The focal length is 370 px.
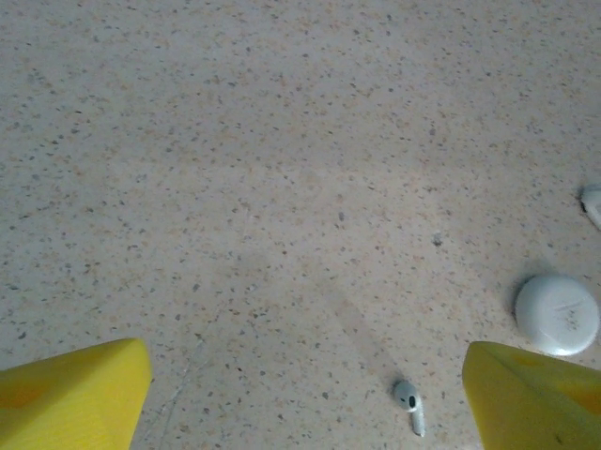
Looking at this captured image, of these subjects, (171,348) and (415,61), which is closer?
(171,348)

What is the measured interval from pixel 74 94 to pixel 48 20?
0.158 ft

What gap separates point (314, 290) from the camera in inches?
8.55

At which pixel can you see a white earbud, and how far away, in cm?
(409, 403), 20.5 cm

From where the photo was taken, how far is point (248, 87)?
0.743ft

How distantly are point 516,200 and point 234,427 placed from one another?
0.228 m

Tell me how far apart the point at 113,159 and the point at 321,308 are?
0.149m

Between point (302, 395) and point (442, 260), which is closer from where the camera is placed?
point (302, 395)

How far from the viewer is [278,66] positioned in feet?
0.758

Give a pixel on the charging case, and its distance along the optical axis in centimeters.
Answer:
[557, 314], 21.5 centimeters

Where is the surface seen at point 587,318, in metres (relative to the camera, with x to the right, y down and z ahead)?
(0.173, 0.057, 0.218)

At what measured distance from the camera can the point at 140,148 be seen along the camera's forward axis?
212 mm

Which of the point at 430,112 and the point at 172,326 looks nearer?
the point at 172,326

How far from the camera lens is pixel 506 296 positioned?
0.769ft

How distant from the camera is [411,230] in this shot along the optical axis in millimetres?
231

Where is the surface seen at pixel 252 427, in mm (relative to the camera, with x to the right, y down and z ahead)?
(-27, 114, 203)

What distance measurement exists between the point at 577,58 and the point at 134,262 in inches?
13.16

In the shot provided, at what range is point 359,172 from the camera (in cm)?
23.0

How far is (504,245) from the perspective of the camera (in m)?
0.239
